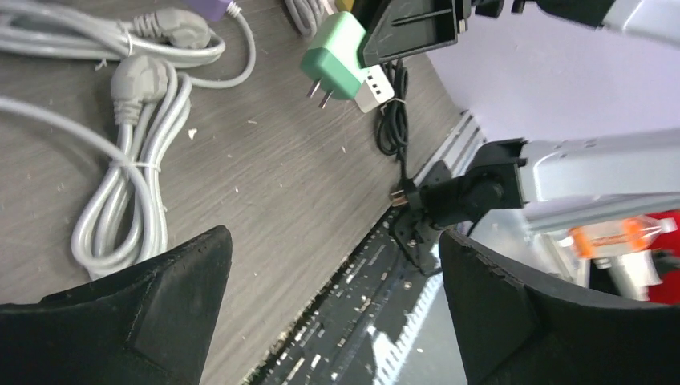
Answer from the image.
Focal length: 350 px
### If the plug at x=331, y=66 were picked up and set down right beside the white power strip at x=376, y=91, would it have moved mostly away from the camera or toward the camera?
Away from the camera.

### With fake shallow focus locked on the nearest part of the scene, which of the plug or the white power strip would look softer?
The white power strip.

